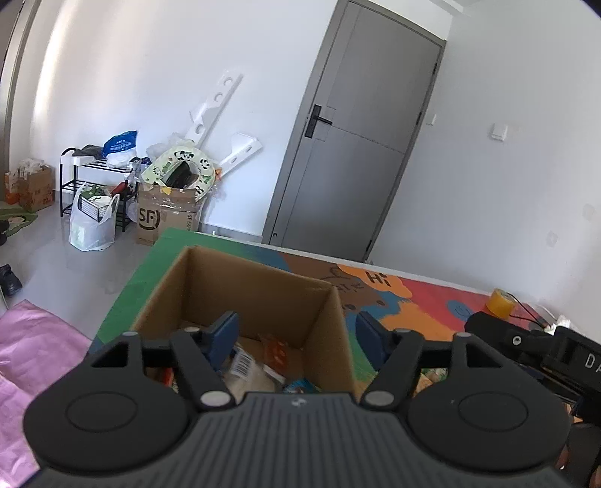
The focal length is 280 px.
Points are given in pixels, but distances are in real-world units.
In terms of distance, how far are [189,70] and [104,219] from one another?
1.072m

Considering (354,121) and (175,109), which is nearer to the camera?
(175,109)

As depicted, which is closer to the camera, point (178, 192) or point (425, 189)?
point (178, 192)

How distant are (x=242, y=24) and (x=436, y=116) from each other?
1.432 meters

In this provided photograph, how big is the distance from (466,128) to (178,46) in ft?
6.121

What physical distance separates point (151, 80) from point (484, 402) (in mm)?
2062

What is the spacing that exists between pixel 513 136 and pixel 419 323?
1.163 meters

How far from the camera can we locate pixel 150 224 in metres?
1.555

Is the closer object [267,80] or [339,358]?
[339,358]

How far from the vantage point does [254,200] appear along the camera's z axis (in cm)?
192.0

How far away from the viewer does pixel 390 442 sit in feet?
0.151

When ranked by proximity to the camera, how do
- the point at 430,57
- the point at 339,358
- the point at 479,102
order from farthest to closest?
the point at 430,57 > the point at 479,102 > the point at 339,358

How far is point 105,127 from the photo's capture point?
149.7 cm

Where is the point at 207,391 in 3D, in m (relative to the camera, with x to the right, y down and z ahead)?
(-0.024, 0.037, 0.064)

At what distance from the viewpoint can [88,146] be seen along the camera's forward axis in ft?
4.860

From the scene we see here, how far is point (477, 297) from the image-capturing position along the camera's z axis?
2.128 ft

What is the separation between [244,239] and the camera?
2.037m

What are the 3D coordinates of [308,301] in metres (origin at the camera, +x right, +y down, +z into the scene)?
(0.010, 0.051, 0.283)

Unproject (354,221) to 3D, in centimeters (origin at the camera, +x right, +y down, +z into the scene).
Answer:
(42.9, -22.2, 210.3)

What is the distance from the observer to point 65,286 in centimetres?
107.7

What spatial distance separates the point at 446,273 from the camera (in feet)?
4.361

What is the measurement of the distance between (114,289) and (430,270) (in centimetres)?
172.9

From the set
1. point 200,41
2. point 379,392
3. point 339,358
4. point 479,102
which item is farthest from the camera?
point 200,41
